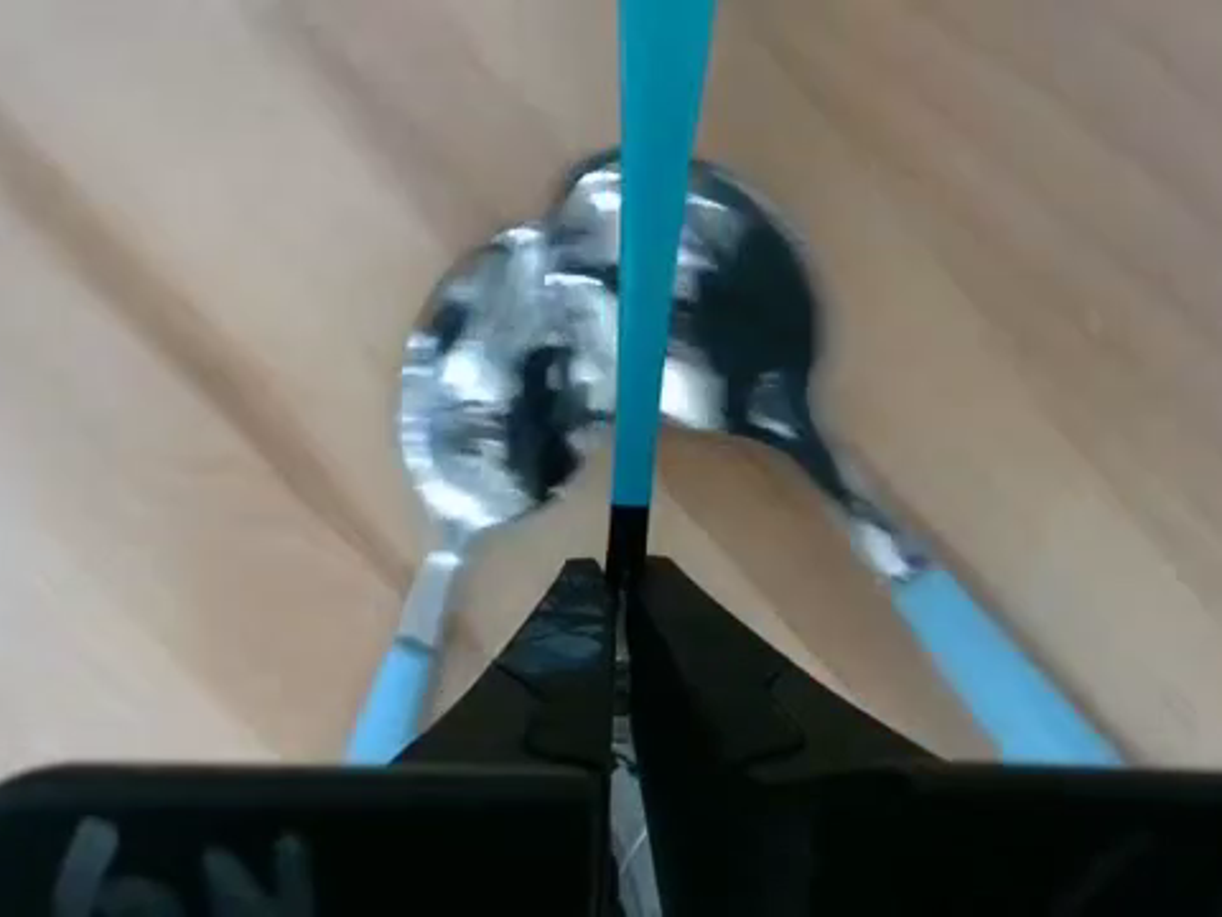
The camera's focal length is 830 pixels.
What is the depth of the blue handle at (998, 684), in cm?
12.0
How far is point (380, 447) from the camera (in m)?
0.125
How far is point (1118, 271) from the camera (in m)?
0.096
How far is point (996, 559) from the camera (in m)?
0.112
